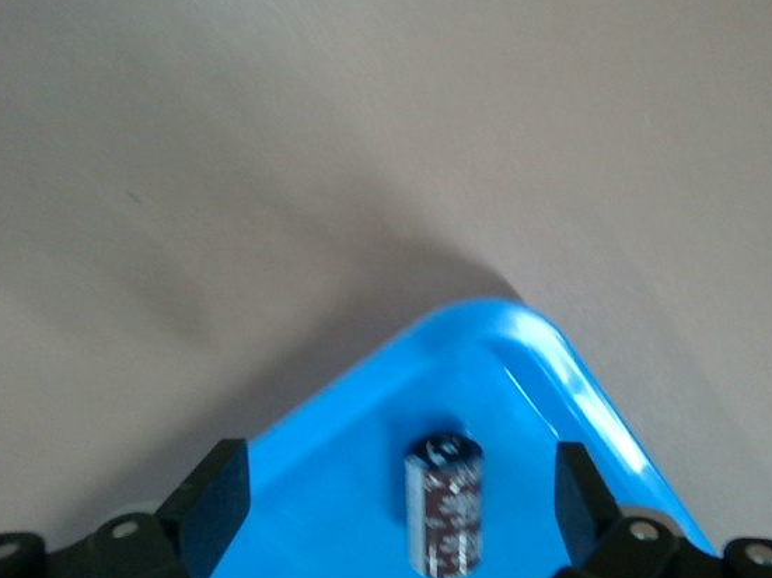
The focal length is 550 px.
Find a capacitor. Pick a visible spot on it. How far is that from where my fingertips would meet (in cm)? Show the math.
Where the fingertips would meet: at (401, 472), depth: about 16.4 cm
Capacitor: at (446, 507), depth: about 19.3 cm
Ahead = object depth - fingertip depth = 19.3 - 16.4 = 2.9 cm
Right of the fingertips: about 1.4 cm
Down from the fingertips: about 2.3 cm
Straight-line distance = sqrt(ahead^2 + right^2 + down^2) = sqrt(2.9^2 + 1.4^2 + 2.3^2) = 4.0 cm
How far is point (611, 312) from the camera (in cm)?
22.2
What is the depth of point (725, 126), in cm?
21.3
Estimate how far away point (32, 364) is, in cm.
20.3
